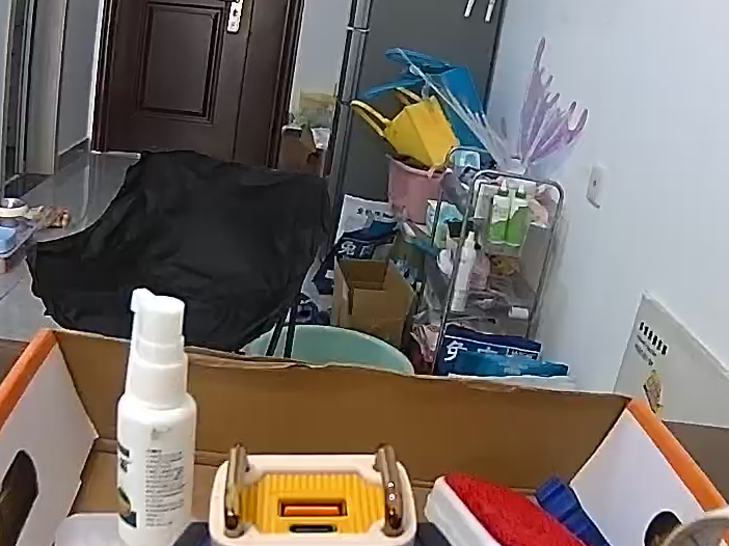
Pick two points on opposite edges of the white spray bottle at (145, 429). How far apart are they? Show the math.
Real span ~ 2.8 cm
Opposite edges: (116, 429), (195, 429)
Span in the image = 195 - 116 = 79 px
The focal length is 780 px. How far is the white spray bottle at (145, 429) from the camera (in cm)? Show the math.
Distance = focal length * real span / span in the image = 780 * 2.8 / 79 = 27.6 cm
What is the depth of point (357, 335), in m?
2.081
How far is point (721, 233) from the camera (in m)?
1.197
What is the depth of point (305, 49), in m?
4.356
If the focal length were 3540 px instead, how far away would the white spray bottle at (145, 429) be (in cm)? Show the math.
Distance = focal length * real span / span in the image = 3540 * 2.8 / 79 = 125.5 cm
